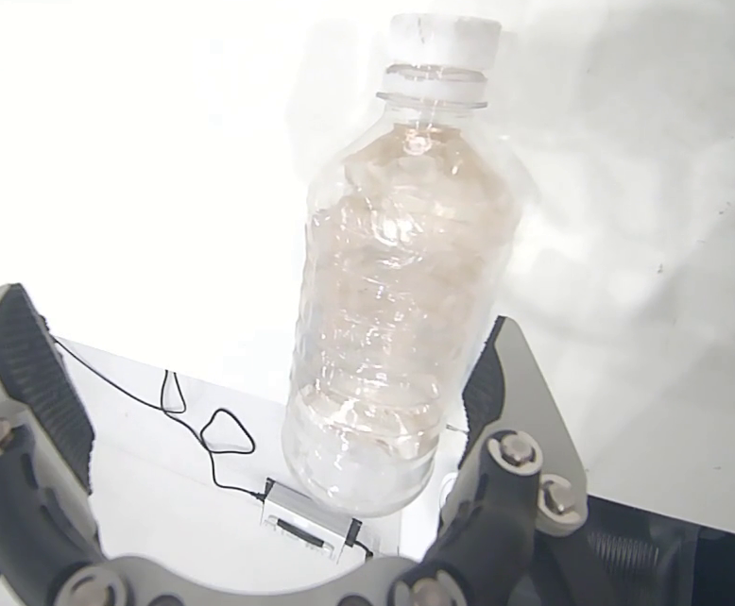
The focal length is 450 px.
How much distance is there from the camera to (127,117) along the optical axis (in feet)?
0.653

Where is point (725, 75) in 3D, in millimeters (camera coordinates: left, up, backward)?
(-105, 67, -148)

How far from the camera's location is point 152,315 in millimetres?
256

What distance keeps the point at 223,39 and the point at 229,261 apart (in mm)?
101

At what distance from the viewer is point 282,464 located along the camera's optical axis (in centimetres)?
119.7

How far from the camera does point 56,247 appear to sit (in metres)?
0.253

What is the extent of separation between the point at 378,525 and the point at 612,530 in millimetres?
617

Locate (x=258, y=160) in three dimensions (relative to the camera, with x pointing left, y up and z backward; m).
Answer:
(0.047, 0.063, -0.194)

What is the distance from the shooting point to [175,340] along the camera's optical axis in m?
0.260

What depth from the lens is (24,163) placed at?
22.9 cm

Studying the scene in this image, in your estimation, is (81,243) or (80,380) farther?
(80,380)

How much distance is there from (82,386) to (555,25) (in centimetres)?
155.7

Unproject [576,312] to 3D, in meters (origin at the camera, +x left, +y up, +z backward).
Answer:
(-0.080, -0.004, -0.194)

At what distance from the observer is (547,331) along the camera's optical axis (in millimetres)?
200

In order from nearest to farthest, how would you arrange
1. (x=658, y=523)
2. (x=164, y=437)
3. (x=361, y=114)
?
(x=361, y=114) → (x=658, y=523) → (x=164, y=437)

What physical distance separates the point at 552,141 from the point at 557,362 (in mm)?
90

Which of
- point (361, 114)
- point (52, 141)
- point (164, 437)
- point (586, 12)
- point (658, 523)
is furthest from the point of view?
point (164, 437)

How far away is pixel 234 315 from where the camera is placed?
0.239 meters

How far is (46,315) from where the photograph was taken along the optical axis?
0.942 feet

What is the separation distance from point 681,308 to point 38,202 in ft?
1.055

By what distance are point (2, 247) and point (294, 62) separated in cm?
25.0

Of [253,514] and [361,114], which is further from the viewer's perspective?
[253,514]

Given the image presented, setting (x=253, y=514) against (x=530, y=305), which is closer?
(x=530, y=305)
